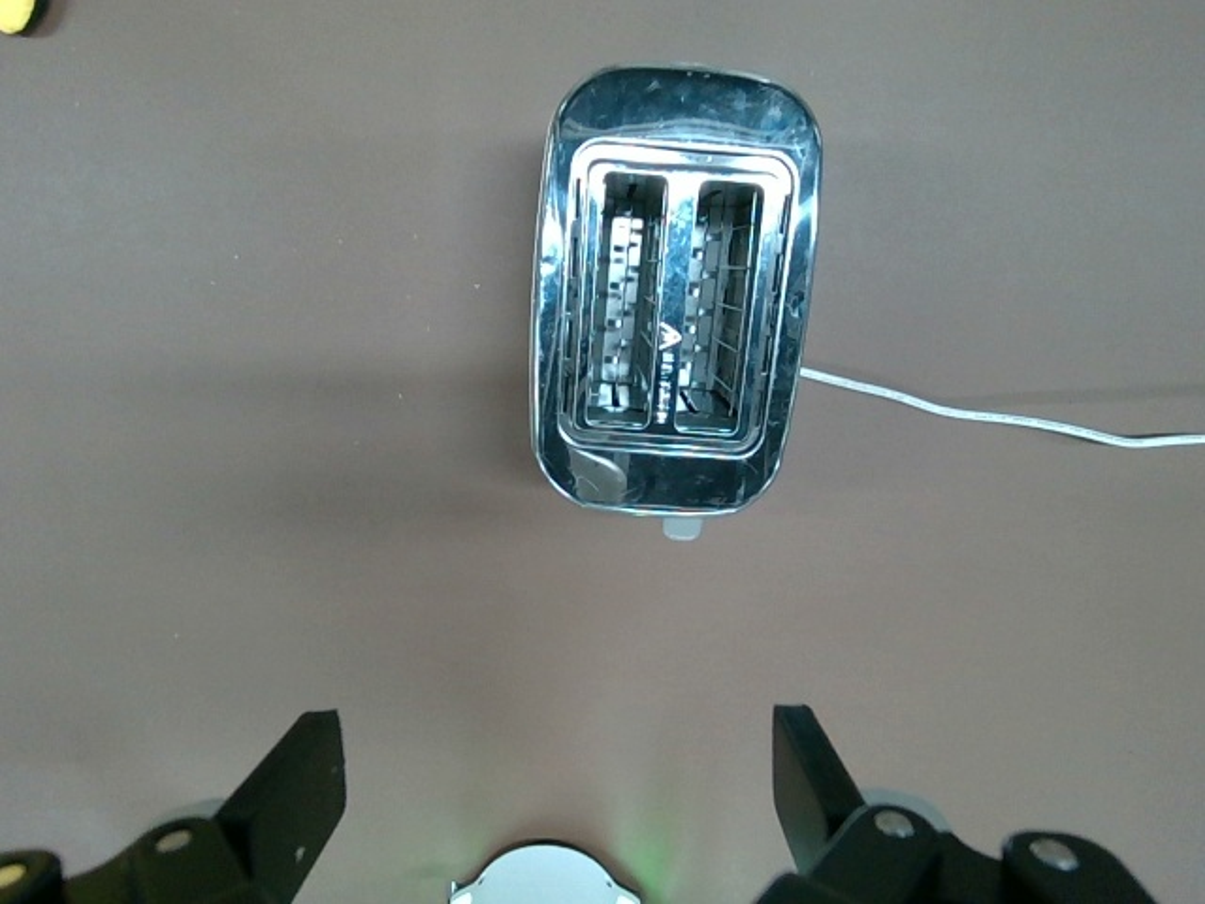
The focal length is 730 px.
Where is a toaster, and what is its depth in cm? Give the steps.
Pixel: (676, 294)
Opposite edges: (648, 512), (693, 68)
Apparent size = √((693 - 648)² + (512 - 68)²) = 446 px
True size ≈ 24.3 cm
Distance = focal length × true size / apparent size = 730 × 24.3 / 446 = 39.8 cm
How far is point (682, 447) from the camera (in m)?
0.424
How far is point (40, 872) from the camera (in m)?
0.097
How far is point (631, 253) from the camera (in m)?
0.498
